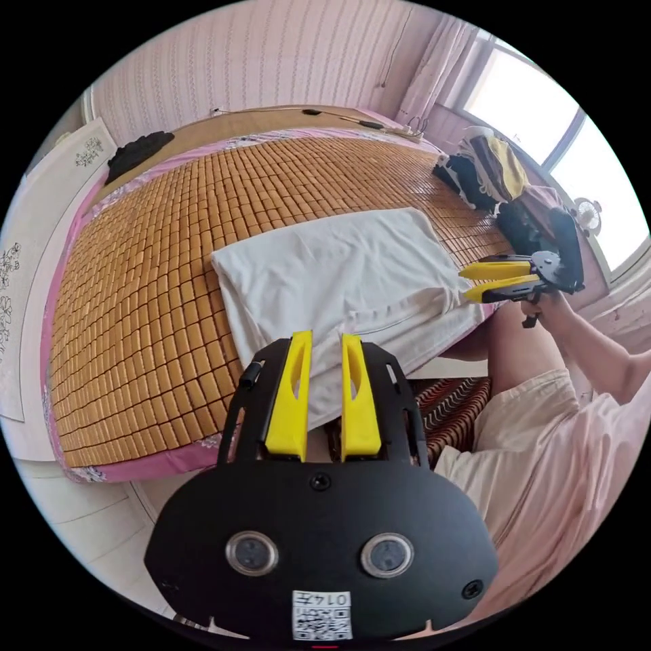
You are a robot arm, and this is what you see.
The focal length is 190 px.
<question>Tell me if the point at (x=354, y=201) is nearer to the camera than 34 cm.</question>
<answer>no</answer>
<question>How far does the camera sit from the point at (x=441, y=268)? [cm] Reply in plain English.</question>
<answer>Roughly 37.5 cm from the viewpoint.</answer>
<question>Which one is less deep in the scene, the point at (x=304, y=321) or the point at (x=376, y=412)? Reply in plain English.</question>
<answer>That's the point at (x=376, y=412).</answer>
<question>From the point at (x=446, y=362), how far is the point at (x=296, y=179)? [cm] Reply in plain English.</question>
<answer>Looks like 104.4 cm.</answer>
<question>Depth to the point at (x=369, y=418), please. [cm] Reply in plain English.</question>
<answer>7.1 cm from the camera.</answer>
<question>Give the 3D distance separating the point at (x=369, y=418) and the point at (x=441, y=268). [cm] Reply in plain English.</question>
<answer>Around 42.3 cm.</answer>
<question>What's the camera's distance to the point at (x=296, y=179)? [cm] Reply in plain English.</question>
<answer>I'd say 43.8 cm.</answer>
